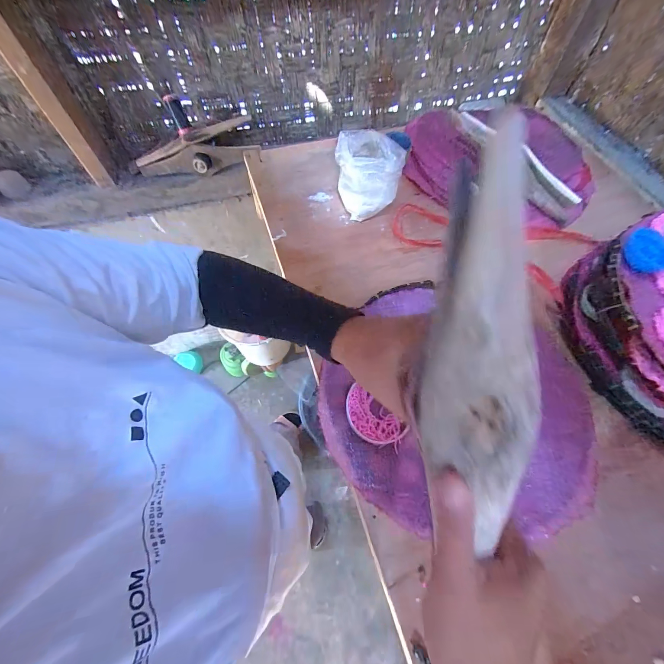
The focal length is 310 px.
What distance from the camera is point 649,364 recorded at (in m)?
0.36

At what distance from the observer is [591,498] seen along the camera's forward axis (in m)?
0.34

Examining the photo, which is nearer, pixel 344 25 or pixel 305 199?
pixel 305 199

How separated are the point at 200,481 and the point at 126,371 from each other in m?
0.10

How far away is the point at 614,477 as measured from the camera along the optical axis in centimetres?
38.1

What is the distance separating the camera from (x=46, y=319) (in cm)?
20.2

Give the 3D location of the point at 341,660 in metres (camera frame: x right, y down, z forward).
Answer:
(0.029, 1.018, 0.946)

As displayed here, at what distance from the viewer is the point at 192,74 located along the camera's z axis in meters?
0.70

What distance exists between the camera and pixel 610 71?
763 millimetres

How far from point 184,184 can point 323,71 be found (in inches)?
17.68

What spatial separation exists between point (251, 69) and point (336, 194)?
441 millimetres

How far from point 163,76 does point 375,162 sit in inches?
23.12

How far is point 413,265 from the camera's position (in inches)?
20.20

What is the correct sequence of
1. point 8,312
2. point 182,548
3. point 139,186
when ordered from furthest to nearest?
1. point 139,186
2. point 182,548
3. point 8,312

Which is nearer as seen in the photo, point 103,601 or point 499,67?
point 103,601

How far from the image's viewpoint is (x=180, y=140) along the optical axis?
2.342ft

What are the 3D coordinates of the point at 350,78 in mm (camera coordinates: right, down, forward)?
(48, -648, 779)

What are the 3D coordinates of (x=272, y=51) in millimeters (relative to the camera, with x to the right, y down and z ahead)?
(-138, -647, 704)

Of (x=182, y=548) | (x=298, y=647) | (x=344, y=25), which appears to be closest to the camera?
(x=182, y=548)

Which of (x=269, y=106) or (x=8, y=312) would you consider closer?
(x=8, y=312)

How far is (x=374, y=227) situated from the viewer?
552mm

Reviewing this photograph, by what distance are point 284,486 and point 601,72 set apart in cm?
120.4

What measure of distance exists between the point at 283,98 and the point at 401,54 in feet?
1.02
